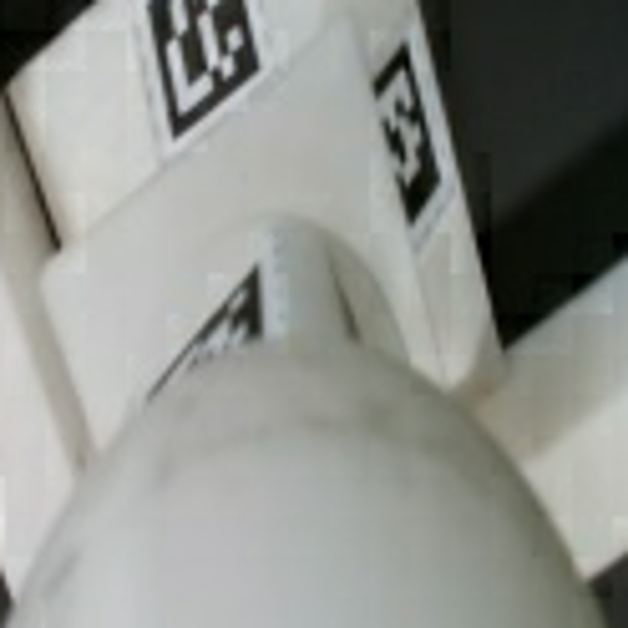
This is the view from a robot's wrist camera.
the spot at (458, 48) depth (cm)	18.4
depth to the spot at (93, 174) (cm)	16.9
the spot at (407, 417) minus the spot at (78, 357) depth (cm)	-6.3
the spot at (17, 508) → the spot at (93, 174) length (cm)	4.3
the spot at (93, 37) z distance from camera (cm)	16.7
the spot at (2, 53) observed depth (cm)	17.8
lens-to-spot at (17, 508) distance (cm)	16.6
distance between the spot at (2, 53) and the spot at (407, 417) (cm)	14.4
